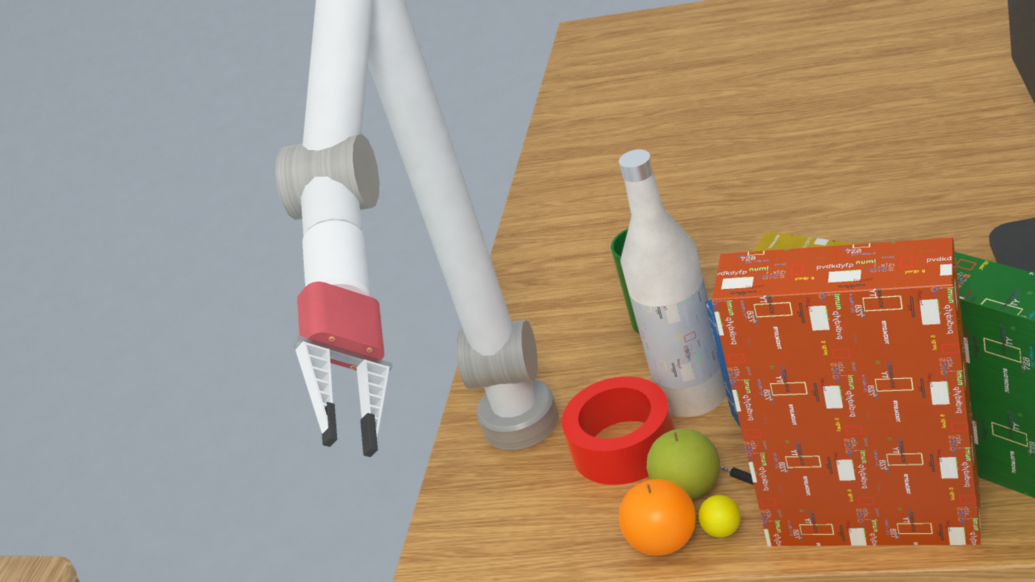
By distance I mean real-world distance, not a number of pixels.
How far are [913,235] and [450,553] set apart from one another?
2.127ft

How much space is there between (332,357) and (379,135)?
302.3 centimetres

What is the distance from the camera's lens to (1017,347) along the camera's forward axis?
1.274 metres

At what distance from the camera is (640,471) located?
1.516 m

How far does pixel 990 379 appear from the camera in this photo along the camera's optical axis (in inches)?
51.99

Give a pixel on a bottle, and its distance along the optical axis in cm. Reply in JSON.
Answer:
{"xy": [668, 297], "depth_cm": 148.4}

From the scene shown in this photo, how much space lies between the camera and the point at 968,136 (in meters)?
1.848

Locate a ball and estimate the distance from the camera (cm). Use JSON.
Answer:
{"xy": [719, 516], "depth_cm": 140.9}

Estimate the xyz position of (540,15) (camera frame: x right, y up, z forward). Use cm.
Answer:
(6.9, 81.7, 448.2)

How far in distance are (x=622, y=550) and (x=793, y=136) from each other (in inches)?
28.13

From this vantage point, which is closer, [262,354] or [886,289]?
[886,289]

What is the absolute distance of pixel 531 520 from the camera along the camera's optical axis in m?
1.517

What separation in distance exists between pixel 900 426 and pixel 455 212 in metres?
0.458

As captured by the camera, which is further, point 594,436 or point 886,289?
point 594,436

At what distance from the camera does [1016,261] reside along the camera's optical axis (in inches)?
63.97

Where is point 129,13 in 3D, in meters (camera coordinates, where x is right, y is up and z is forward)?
(-1.365, 0.977, 5.318)

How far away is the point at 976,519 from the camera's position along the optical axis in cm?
132.9

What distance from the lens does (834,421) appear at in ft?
4.241

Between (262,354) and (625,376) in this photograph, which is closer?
(625,376)
